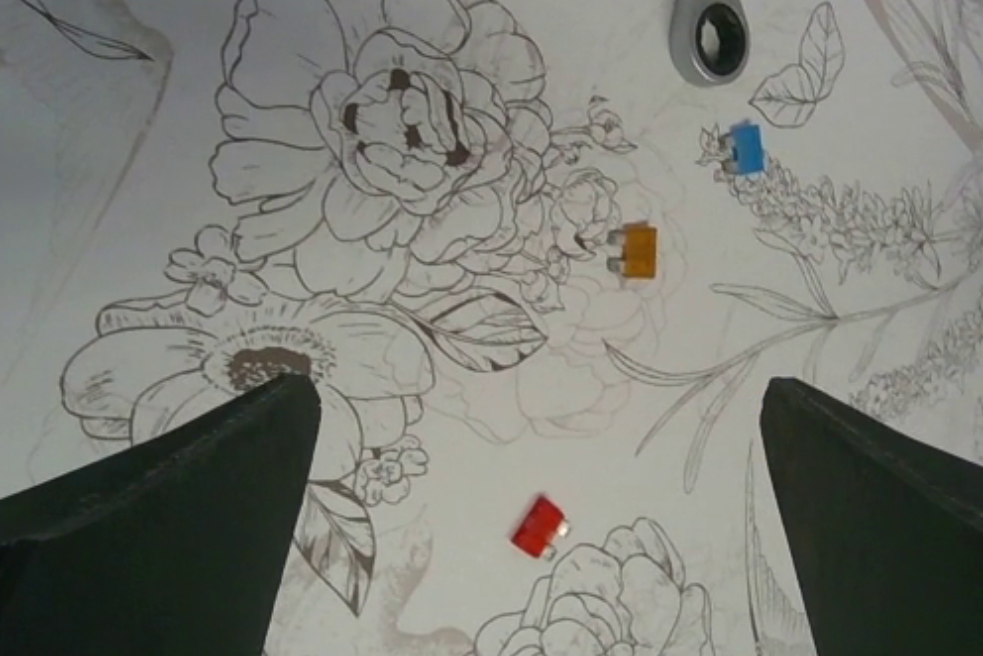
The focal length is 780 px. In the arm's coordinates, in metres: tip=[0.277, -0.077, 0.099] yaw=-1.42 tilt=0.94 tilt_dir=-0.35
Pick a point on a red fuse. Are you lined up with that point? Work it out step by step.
Red fuse: pixel (546, 524)
Where the gripper would land if it went straight down: (345, 334)
Offset right in the image ≈ 0.070 m
Offset up in the image ≈ -0.073 m
Image right, in the arm's axes = (cos(yaw), sin(yaw)) = (cos(-1.42), sin(-1.42)) = (0.150, -0.989)
Image up, in the arm's axes = (-sin(yaw), cos(yaw)) = (0.989, 0.150)
Move = offset right · image right + offset up · image up = 0.070 · (0.150, -0.989) + (-0.073) · (0.989, 0.150) = (-0.062, -0.080) m
Target = tip + move = (0.277, -0.077) + (-0.062, -0.080) = (0.215, -0.157) m
Distance to move = √((-0.062)² + (-0.080)²) = 0.101 m
Lined up (within 0.02 m)? 0.101 ≥ 0.02, so no
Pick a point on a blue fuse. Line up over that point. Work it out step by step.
Blue fuse: pixel (744, 141)
Where the gripper would land if it went straight down: (345, 334)
Offset right in the image ≈ 0.163 m
Offset up in the image ≈ 0.065 m
Image right, in the arm's axes = (cos(yaw), sin(yaw)) = (cos(-1.42), sin(-1.42)) = (0.150, -0.989)
Image up, in the arm's axes = (-sin(yaw), cos(yaw)) = (0.989, 0.150)
Move = offset right · image right + offset up · image up = 0.163 · (0.150, -0.989) + 0.065 · (0.989, 0.150) = (0.089, -0.151) m
Target = tip + move = (0.277, -0.077) + (0.089, -0.151) = (0.366, -0.228) m
Distance to move = √(0.089² + (-0.151)²) = 0.175 m
Lined up before the move (within 0.02 m)? 0.175 ≥ 0.02, so no
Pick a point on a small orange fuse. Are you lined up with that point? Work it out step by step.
Small orange fuse: pixel (637, 264)
Where the gripper would land if it went straight down: (345, 334)
Offset right in the image ≈ 0.109 m
Offset up in the image ≈ 0.018 m
Image right, in the arm's axes = (cos(yaw), sin(yaw)) = (cos(-1.42), sin(-1.42)) = (0.150, -0.989)
Image up, in the arm's axes = (-sin(yaw), cos(yaw)) = (0.989, 0.150)
Move = offset right · image right + offset up · image up = 0.109 · (0.150, -0.989) + 0.018 · (0.989, 0.150) = (0.034, -0.105) m
Target = tip + move = (0.277, -0.077) + (0.034, -0.105) = (0.311, -0.182) m
Distance to move = √(0.034² + (-0.105)²) = 0.110 m
Lined up (within 0.02 m)? 0.110 ≥ 0.02, so no
